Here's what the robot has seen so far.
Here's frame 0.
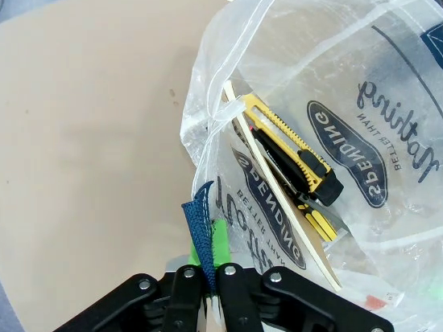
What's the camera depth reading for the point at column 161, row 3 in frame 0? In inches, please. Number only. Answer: 13.1
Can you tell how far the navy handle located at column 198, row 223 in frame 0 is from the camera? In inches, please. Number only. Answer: 4.9
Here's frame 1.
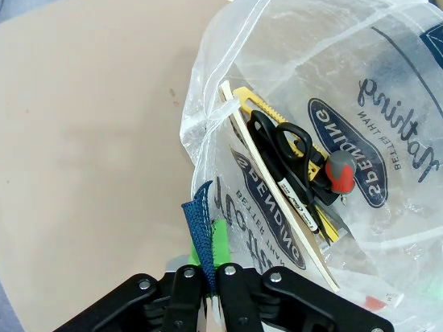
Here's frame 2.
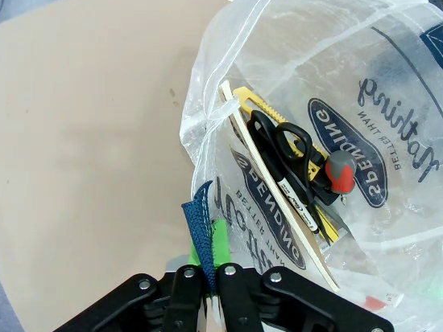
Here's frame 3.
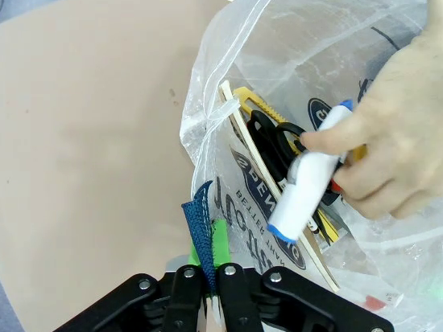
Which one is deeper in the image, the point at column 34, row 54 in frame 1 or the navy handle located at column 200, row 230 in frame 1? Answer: point at column 34, row 54 in frame 1
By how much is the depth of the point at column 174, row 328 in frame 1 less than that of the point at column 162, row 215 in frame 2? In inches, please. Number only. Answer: 10.7
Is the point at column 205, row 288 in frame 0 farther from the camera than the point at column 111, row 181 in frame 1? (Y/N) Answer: N
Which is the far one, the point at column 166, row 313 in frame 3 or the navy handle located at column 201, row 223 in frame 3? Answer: navy handle located at column 201, row 223 in frame 3
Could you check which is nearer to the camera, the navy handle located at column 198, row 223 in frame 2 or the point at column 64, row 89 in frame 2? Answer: navy handle located at column 198, row 223 in frame 2
